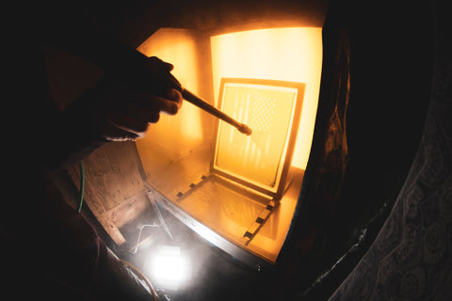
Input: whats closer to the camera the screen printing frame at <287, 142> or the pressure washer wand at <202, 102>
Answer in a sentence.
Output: Of the screen printing frame at <287, 142> and the pressure washer wand at <202, 102>, the lower depth value goes to the pressure washer wand.
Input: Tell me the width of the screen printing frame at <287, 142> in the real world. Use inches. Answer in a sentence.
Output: The screen printing frame at <287, 142> is roughly 23.0 in across.
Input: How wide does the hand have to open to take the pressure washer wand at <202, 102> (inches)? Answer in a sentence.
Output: A gripper closing on the pressure washer wand at <202, 102> needs an opening of about 1.0 in.
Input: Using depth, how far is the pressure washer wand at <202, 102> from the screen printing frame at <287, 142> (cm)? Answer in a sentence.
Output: The pressure washer wand at <202, 102> and the screen printing frame at <287, 142> sit about 51.9 cm from each other.
